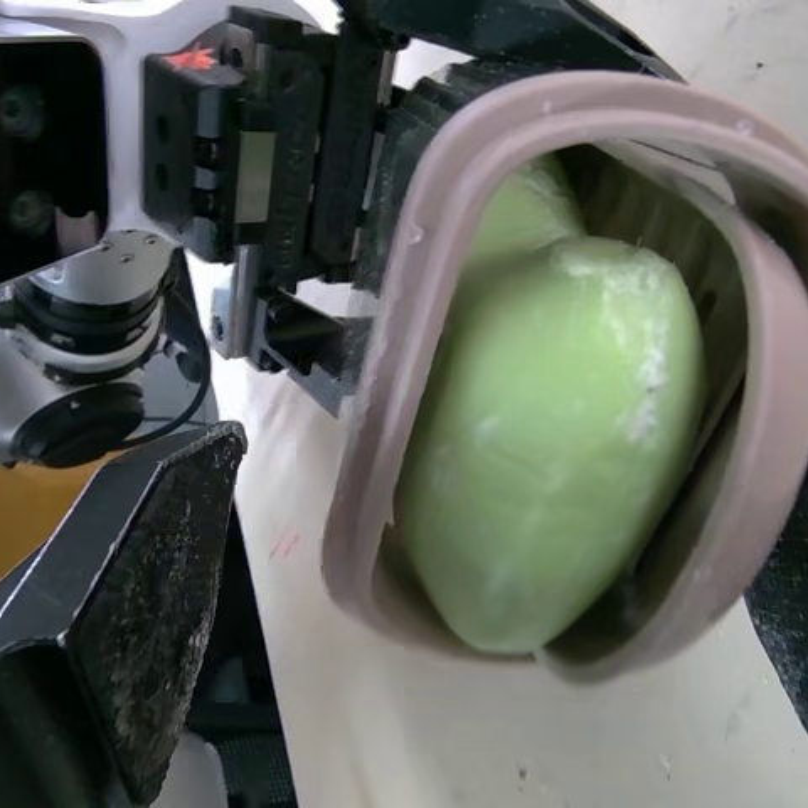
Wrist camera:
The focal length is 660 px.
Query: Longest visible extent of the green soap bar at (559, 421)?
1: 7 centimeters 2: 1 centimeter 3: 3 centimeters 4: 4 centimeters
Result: 4
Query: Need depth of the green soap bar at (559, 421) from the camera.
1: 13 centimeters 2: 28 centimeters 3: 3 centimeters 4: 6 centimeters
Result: 4
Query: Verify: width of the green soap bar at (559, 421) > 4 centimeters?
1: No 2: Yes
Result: 1
